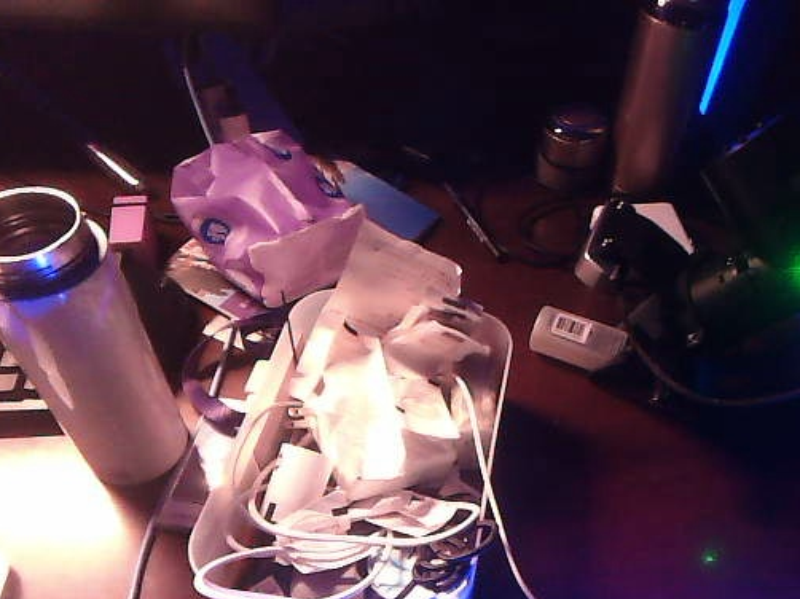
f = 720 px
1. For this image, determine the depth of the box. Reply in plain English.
From the lens, the box is about 49.9 cm away.
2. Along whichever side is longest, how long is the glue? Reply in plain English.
The true length of the glue, not its pixel size, is 7.5 cm.
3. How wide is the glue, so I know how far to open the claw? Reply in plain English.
To fit around the glue, the fingers should spread 3.8 cm.
